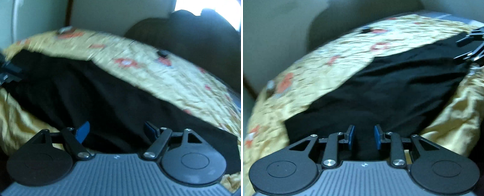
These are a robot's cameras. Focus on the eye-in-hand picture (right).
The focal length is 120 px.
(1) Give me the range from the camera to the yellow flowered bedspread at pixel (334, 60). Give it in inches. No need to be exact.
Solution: Approximately 18 inches.
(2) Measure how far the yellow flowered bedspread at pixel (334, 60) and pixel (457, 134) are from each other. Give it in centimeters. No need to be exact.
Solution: Around 47 centimeters.
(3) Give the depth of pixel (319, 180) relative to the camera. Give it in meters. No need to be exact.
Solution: 0.05 meters or so.
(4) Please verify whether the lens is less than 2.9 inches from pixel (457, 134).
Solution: no
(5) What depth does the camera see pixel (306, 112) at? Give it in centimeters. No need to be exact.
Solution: Maybe 23 centimeters.
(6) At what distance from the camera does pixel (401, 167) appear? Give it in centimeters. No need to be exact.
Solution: That's 6 centimeters.
